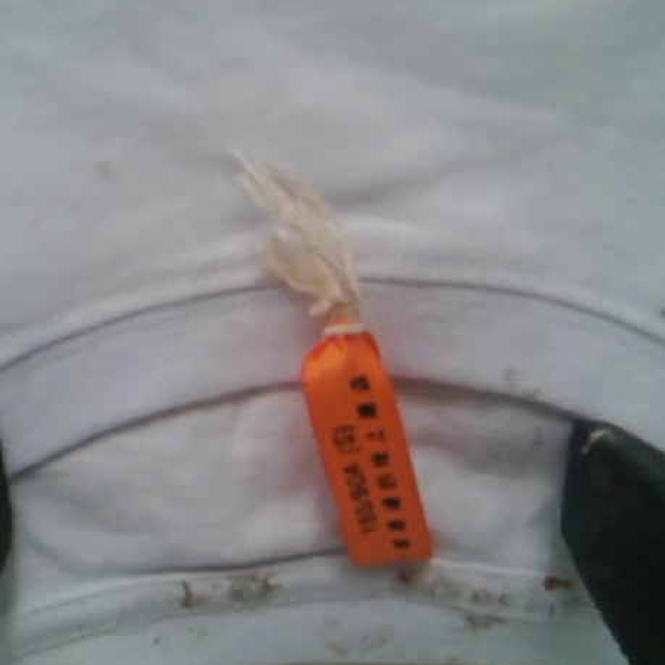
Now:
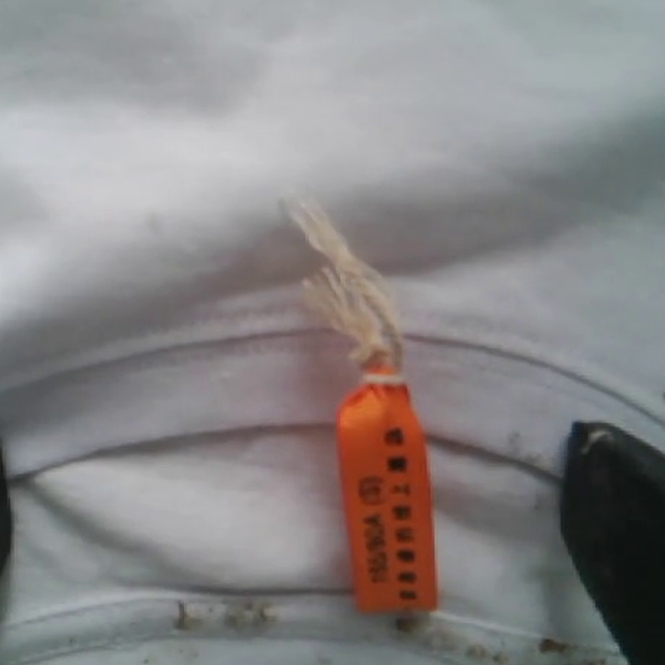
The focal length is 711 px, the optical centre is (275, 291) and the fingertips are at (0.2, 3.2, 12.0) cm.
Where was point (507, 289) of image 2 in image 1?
[484, 220]
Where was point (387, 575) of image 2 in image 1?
[377, 525]
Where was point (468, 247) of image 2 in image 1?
[440, 178]
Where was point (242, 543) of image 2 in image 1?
[240, 513]
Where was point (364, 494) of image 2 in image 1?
[339, 445]
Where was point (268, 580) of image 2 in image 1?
[269, 549]
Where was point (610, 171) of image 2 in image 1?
[586, 73]
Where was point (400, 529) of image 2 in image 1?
[381, 476]
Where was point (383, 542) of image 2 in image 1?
[366, 491]
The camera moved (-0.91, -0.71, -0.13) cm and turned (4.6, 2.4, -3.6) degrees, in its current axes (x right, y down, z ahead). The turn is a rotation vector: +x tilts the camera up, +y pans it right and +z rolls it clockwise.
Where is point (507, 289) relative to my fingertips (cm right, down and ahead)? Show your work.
In image 1: (484, 220)
Lens distortion: small
Corrected for the turn = (484, 220) rotated by (-4.6, -2.4, 3.6) degrees = (453, 290)
Parallax in x = 453 - 507 = -54 px
Pixels from centre = 453 - 275 = 178 px
Depth = (focal length * move right - pixels from centre * move ahead) / parallax = (711 * (-0.91) - 178 * (-0.13)) / (-54) = (-647.01 - (-23.14)) / (-54) = -623.87 / (-54) = 11.6 cm
Right of the camera = (x - centre x) * depth / focal length = (507 - 275) * 11.6 / 711 = 3.8 cm
Down from the camera = (y - centre y) * depth / focal length = (289 - 291) * 11.6 / 711 = 0.0 cm
From the fingertips = (right, down, depth) - fingertips = (3.8, 0.0, 11.6) - (0.2, 3.2, 12.0) = (3.6, -3.2, -0.4) cm
Is that point where the fingertips would close? no
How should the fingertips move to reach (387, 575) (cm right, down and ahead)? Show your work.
In image 1: (377, 525)
Lens distortion: small
Corrected for the turn = (377, 525) rotated by (-4.6, -2.4, 3.6) degrees = (332, 594)
Parallax in x = 332 - 387 = -55 px
Pixels from centre = 332 - 275 = 57 px
Depth = (focal length * move right - pixels from centre * move ahead) / parallax = (711 * (-0.91) - 57 * (-0.13)) / (-55) = (-647.01 - (-7.41)) / (-55) = -639.6 / (-55) = 11.6 cm
Right of the camera = (x - centre x) * depth / focal length = (387 - 275) * 11.6 / 711 = 1.8 cm
Down from the camera = (y - centre y) * depth / focal length = (575 - 291) * 11.6 / 711 = 4.6 cm
From the fingertips = (right, down, depth) - fingertips = (1.8, 4.6, 11.6) - (0.2, 3.2, 12.0) = (1.6, 1.4, -0.4) cm
Is that point where the fingertips would close? maybe
